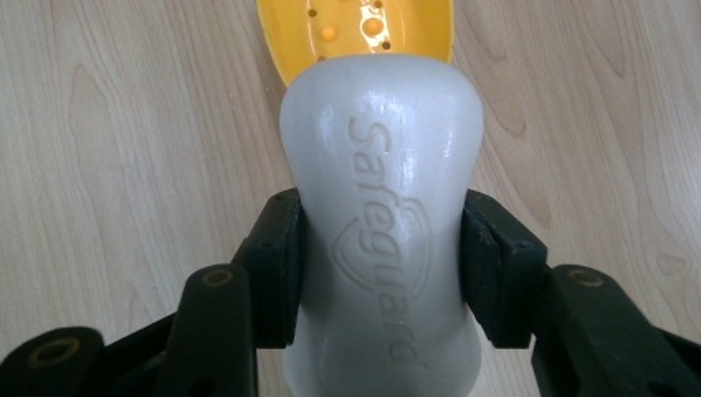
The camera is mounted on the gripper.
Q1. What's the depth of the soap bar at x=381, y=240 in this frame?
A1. Relative to the camera, the soap bar at x=381, y=240 sits at a depth of 7.9 centimeters.

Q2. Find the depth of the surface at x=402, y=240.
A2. Relative to the camera, the surface at x=402, y=240 sits at a depth of 7.9 centimeters.

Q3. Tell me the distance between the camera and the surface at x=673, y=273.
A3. The camera is separated from the surface at x=673, y=273 by 19.0 centimeters.

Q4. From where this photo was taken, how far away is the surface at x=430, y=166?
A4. The surface at x=430, y=166 sits 8.0 centimeters from the camera.

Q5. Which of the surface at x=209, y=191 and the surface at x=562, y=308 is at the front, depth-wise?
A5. The nearer to the camera, of the surface at x=209, y=191 and the surface at x=562, y=308, is the surface at x=562, y=308.

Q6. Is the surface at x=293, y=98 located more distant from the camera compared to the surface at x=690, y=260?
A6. Nope.

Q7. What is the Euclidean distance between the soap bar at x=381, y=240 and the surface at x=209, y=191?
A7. The vector from the soap bar at x=381, y=240 to the surface at x=209, y=191 has a length of 14.0 centimeters.

